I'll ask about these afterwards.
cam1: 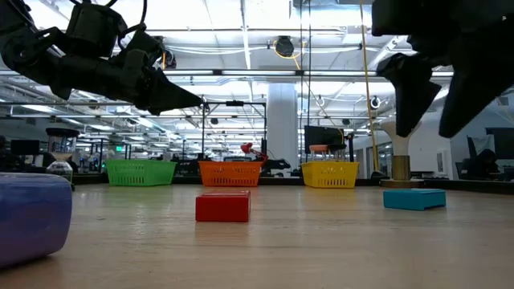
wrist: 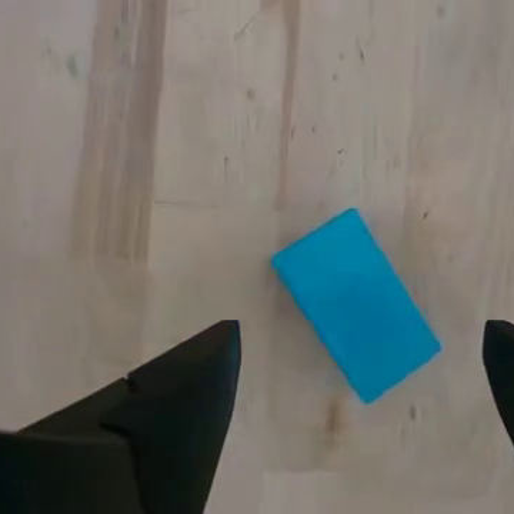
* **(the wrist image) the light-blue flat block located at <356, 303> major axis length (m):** 0.062
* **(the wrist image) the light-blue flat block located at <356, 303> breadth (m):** 0.035
